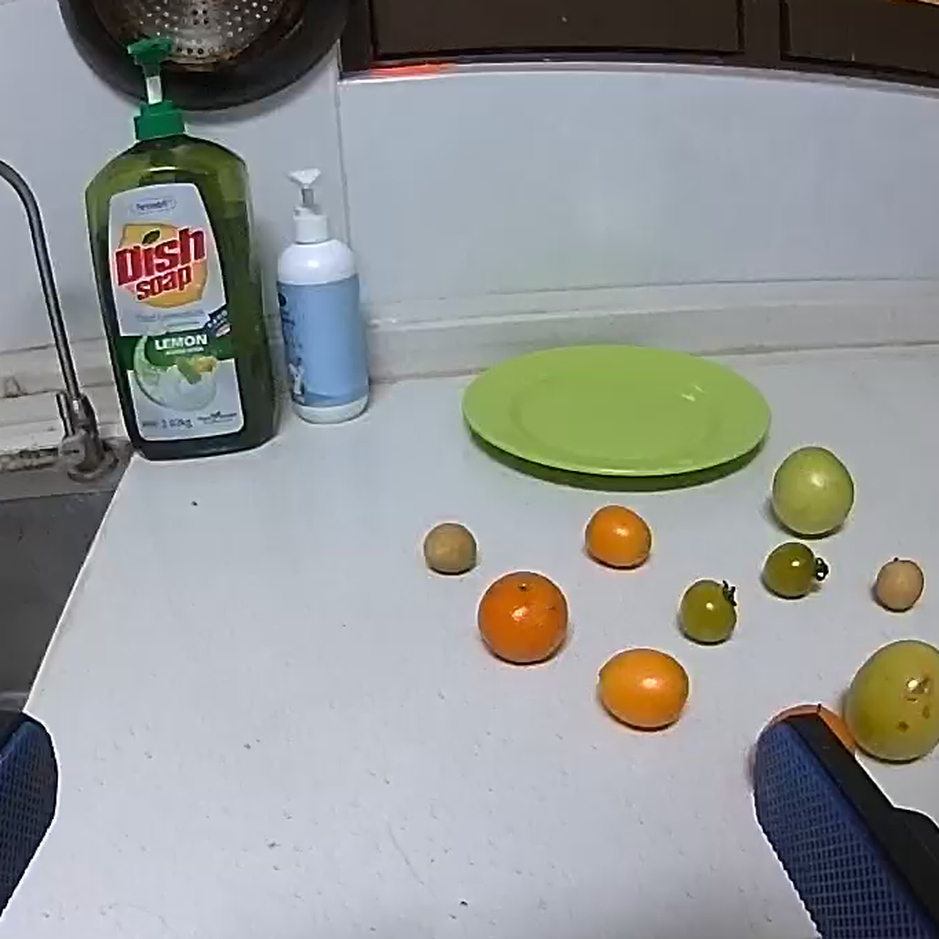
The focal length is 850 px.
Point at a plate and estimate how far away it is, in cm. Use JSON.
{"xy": [587, 409], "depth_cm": 61.3}
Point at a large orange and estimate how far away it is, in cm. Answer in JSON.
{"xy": [518, 614], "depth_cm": 36.9}
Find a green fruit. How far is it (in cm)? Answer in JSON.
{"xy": [899, 708], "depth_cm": 28.1}
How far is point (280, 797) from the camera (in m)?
0.320
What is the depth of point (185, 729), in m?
0.356
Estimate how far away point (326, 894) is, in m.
0.276
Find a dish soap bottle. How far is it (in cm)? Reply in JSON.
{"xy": [165, 204], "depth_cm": 51.0}
